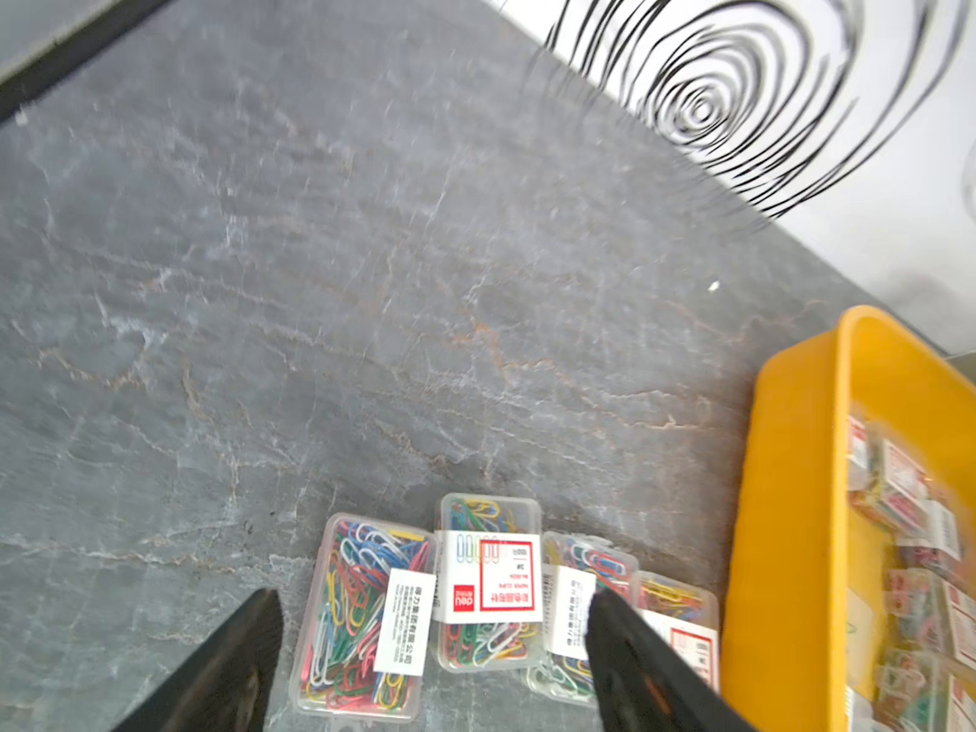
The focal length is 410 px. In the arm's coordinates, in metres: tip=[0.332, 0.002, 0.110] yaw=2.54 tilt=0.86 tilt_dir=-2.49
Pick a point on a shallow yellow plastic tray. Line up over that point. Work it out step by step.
Shallow yellow plastic tray: at (807, 550)
Going straight down, the gripper lands at: (365, 565)
Offset right in the image ≈ 0.222 m
Offset up in the image ≈ 0.002 m
Image right, in the arm's axes = (cos(yaw), sin(yaw)) = (cos(2.54), sin(2.54)) = (-0.824, 0.566)
Image up, in the arm's axes = (-sin(yaw), cos(yaw)) = (-0.566, -0.824)
Move = offset right · image right + offset up · image up = 0.222 · (-0.824, 0.566) + 0.002 · (-0.566, -0.824) = (-0.184, 0.124) m
Goal = tip + move = (0.332, 0.002) + (-0.184, 0.124) = (0.148, 0.126) m
Distance to move = √((-0.184)² + 0.124²) = 0.222 m
Lined up before the move (within 0.02 m)? 0.222 ≥ 0.02, so no
